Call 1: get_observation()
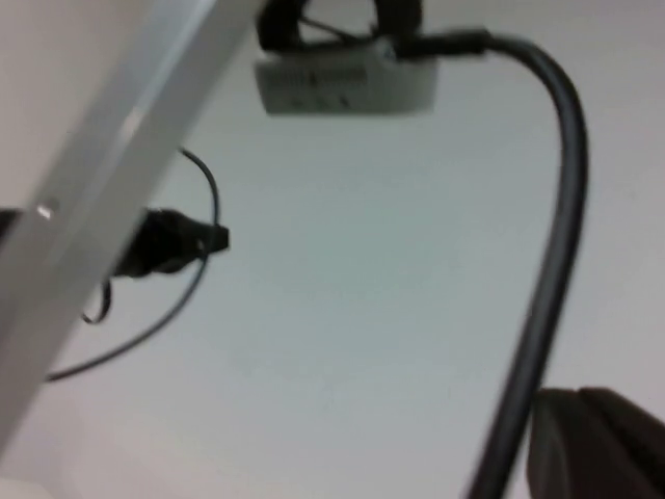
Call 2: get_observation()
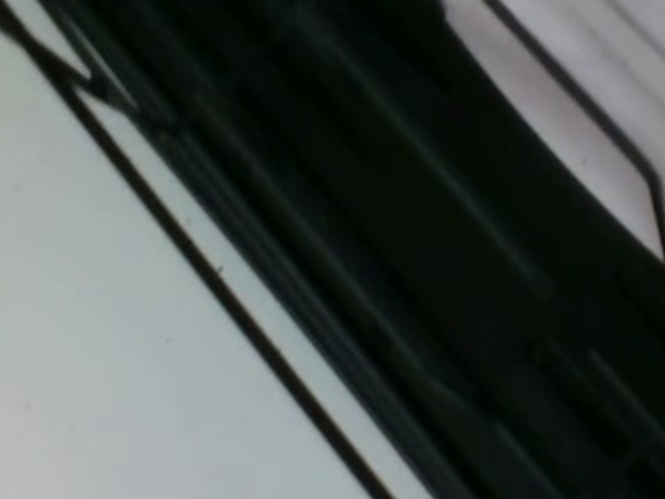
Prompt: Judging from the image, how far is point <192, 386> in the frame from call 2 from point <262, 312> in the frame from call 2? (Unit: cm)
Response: 3.0 cm

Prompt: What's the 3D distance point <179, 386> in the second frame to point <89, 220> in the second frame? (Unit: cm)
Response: 5.8 cm

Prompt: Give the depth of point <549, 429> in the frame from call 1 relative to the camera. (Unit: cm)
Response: 10.5 cm

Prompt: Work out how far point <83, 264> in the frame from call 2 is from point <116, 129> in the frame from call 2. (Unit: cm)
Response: 4.2 cm

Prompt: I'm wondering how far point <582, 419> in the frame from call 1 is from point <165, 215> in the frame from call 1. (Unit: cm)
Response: 47.3 cm

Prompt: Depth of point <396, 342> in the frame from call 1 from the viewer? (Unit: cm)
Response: 77.8 cm

